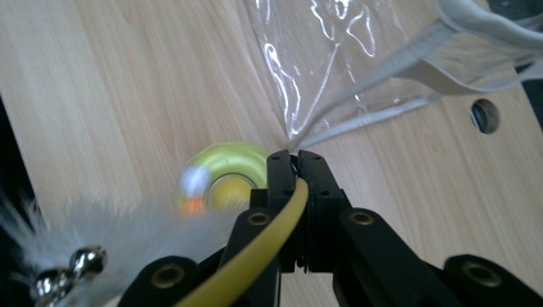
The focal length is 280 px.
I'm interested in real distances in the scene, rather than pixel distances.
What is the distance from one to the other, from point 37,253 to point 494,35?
1.149 ft

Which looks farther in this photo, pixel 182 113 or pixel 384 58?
pixel 384 58

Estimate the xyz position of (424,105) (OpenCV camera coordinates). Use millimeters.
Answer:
(195, -62, 349)

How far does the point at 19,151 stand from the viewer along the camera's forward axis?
0.805 feet

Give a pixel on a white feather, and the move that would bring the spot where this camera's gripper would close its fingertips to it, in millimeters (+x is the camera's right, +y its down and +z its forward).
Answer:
[129,230], offset (-140, 63, 146)

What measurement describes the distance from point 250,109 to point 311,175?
0.216 m

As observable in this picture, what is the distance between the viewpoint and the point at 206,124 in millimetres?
286

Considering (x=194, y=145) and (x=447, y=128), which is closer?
(x=194, y=145)

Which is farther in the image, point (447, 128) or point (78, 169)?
point (447, 128)

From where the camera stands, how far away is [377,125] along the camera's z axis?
1.089 feet

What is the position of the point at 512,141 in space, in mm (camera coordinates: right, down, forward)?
(333, -18, 378)

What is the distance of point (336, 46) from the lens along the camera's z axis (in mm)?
332

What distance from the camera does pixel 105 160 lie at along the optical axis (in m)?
0.260

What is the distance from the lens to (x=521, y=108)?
0.390 meters

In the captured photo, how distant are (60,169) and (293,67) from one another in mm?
254

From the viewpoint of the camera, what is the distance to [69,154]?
0.833 ft

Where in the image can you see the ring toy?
[233,173]

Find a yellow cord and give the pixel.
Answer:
(282, 224)

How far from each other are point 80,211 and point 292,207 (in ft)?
0.828

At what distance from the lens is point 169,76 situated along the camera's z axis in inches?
11.17
